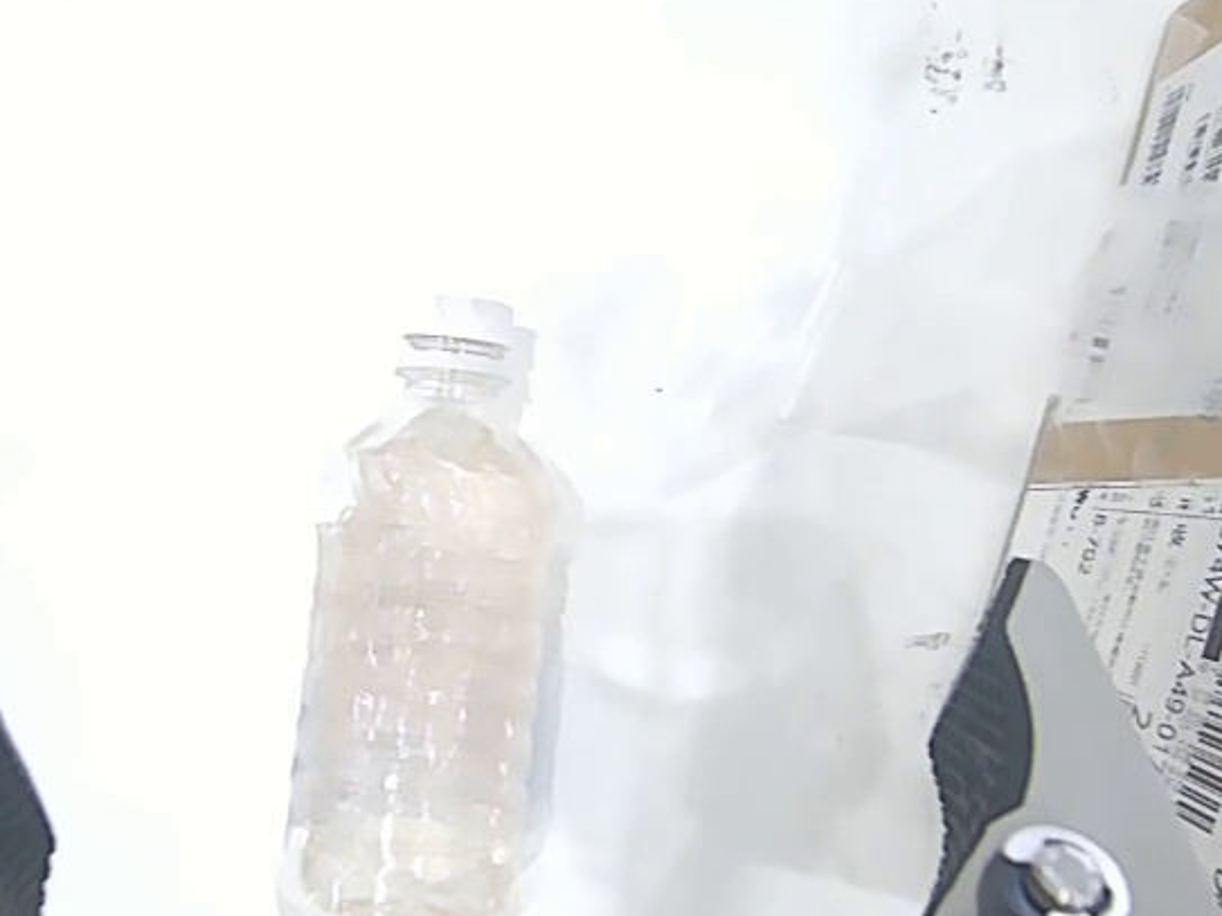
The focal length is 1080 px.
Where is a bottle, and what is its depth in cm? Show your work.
Position in the image: (439, 552)
Opposite edges: (312, 626), (546, 654)
Span in the image = √((546 - 312)² + (654 - 626)²) = 236 px
True span ≈ 5.6 cm
Distance from the camera = focal length · true span / span in the image = 1080 · 5.6 / 236 = 25.6 cm
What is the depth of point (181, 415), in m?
0.332
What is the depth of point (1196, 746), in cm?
20.8
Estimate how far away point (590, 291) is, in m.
0.321
